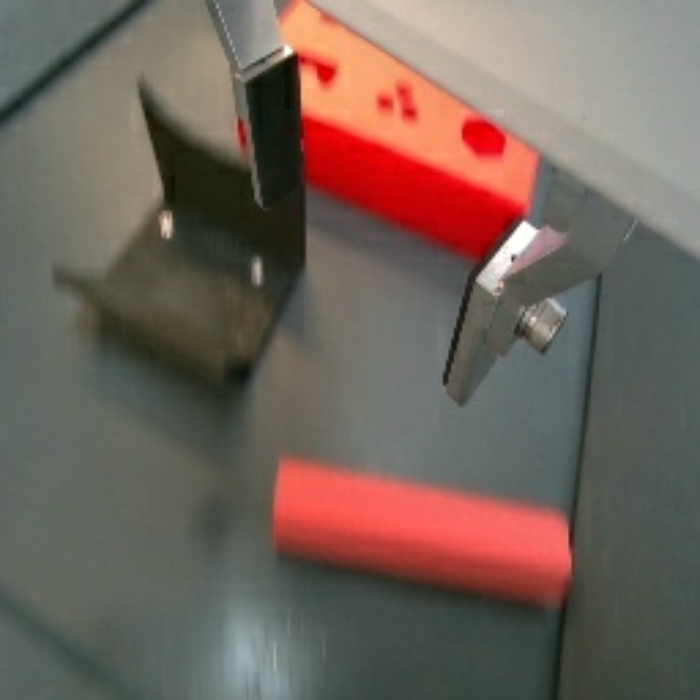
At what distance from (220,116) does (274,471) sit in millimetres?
263

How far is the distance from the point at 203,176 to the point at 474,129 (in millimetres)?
206

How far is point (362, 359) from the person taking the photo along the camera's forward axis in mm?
287

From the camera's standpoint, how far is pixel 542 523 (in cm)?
21.8

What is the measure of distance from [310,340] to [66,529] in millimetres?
161

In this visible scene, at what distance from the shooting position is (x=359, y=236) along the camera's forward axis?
0.334 m

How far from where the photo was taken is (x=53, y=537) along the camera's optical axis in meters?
0.227

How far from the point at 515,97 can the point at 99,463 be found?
0.257 metres

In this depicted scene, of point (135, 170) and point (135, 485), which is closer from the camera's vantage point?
point (135, 485)

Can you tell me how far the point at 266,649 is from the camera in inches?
8.31

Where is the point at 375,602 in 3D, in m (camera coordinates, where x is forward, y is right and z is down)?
(0.224, 0.018, 0.100)

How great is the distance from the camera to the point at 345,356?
28.6 cm

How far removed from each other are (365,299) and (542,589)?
173mm

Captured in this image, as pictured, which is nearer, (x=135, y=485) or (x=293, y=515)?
(x=293, y=515)

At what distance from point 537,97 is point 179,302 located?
26.3 centimetres

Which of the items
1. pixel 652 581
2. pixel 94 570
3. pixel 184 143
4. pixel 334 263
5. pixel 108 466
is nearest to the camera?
pixel 652 581

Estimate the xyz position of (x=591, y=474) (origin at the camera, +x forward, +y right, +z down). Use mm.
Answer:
(248, 147, 55)

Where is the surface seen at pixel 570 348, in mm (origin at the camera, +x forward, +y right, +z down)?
(302, 162, -1)

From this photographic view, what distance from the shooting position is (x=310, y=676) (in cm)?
20.8

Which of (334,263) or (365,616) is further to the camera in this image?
(334,263)

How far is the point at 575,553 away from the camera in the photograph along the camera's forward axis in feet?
0.761

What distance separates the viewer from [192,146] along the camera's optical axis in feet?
0.937

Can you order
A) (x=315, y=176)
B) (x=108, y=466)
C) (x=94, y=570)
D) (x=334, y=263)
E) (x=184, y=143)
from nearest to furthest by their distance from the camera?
(x=94, y=570) < (x=108, y=466) < (x=184, y=143) < (x=334, y=263) < (x=315, y=176)
